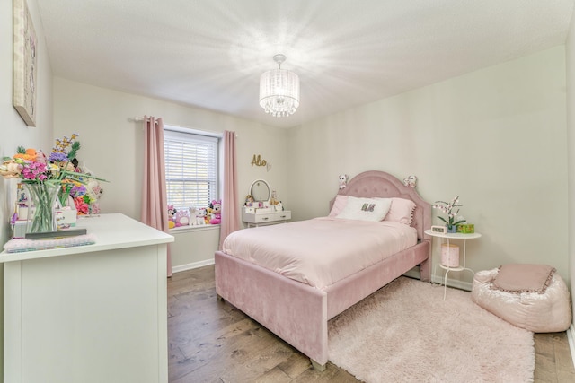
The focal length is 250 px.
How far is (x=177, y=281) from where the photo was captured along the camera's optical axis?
315cm

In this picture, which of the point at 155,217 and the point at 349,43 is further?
the point at 155,217

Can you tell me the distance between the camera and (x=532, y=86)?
2389 millimetres

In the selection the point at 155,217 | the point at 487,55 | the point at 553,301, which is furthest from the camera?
the point at 155,217

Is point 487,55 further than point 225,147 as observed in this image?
No

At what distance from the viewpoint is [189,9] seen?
1724mm

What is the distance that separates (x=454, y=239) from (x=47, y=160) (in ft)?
12.2

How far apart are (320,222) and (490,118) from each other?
7.07ft

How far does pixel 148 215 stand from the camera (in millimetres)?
3230

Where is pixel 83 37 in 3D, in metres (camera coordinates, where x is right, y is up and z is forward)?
(-1.66, 1.26, 2.03)

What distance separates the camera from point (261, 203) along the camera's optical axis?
170 inches

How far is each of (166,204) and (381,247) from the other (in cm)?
274

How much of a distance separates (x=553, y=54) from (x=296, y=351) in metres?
3.41

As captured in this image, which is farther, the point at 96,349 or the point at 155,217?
the point at 155,217

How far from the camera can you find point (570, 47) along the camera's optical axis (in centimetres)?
197

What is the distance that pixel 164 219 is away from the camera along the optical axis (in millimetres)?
3318

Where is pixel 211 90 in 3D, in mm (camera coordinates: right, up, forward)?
(-934, 1249, 3062)

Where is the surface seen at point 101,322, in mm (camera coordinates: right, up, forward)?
(-744, -523, 994)

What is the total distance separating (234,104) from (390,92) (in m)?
2.12

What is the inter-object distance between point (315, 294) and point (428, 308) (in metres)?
1.43

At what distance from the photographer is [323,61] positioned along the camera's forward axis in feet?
7.89

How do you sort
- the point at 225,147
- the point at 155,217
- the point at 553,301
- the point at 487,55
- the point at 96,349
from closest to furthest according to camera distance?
the point at 96,349 < the point at 553,301 < the point at 487,55 < the point at 155,217 < the point at 225,147

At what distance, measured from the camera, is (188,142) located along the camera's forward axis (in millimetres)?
3934
